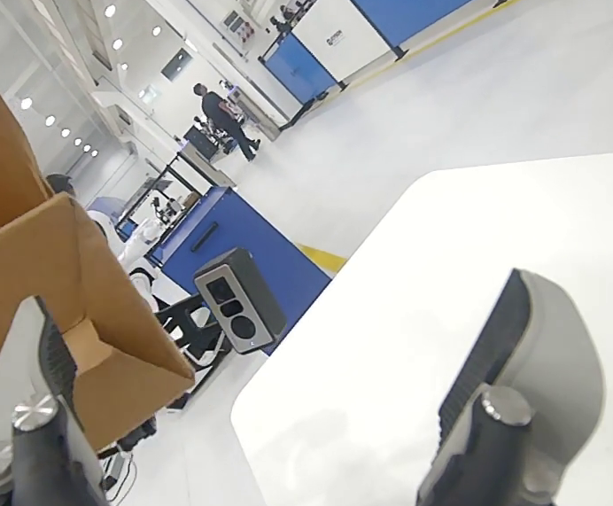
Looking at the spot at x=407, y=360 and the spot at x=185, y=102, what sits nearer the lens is the spot at x=407, y=360.
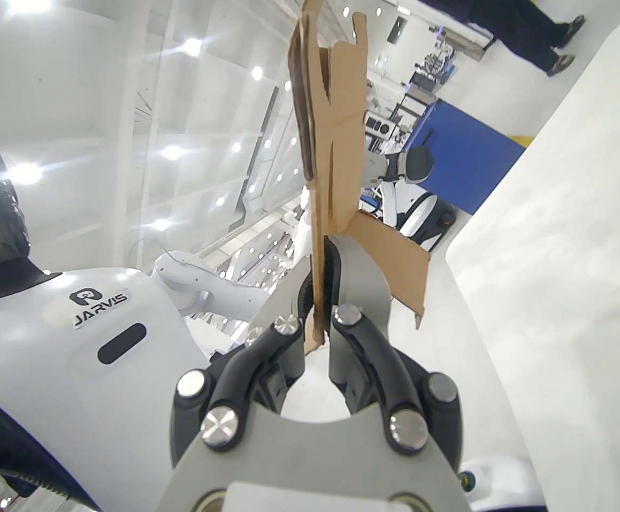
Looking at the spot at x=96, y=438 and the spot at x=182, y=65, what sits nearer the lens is the spot at x=96, y=438.
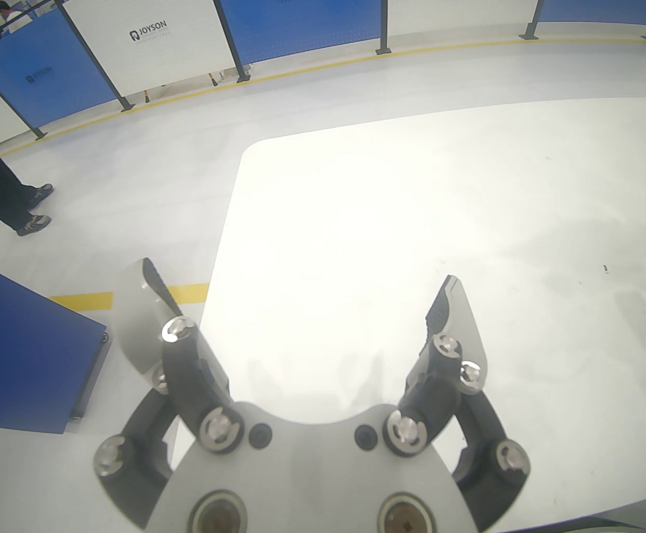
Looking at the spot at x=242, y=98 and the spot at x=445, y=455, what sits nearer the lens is the spot at x=445, y=455.
